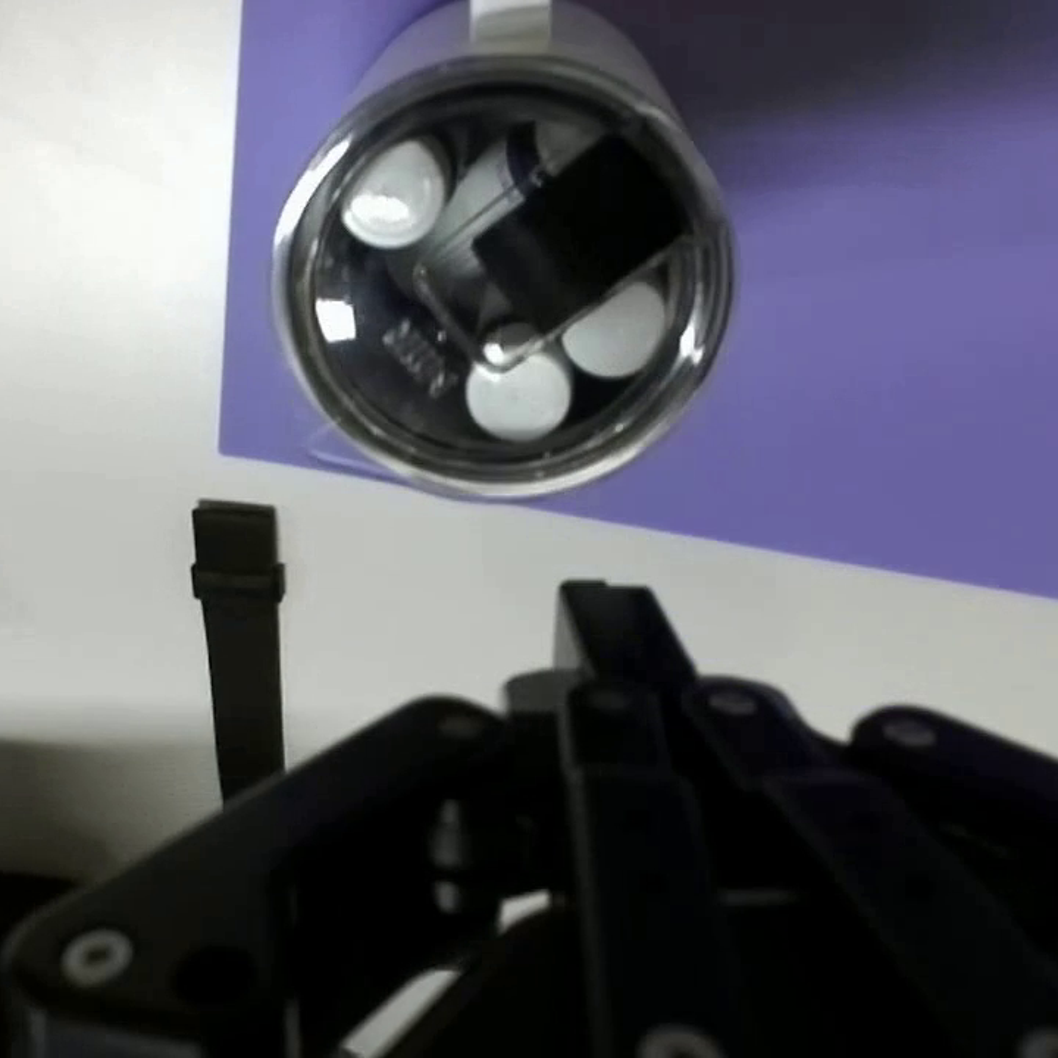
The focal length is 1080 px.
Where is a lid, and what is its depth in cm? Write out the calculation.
Location: (500, 318)
Opposite edges: (280, 317), (726, 239)
Size in the image = sqrt((726 - 280)^2 + (317 - 239)^2) = 453 px
Real size ≈ 8.2 cm
Distance from the camera = focal length * real size / size in the image = 1080 * 8.2 / 453 = 19.5 cm
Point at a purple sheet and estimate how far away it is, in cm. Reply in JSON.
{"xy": [1021, 406], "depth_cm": 30.6}
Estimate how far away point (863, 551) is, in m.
0.337
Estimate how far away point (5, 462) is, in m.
0.348
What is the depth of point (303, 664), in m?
0.385
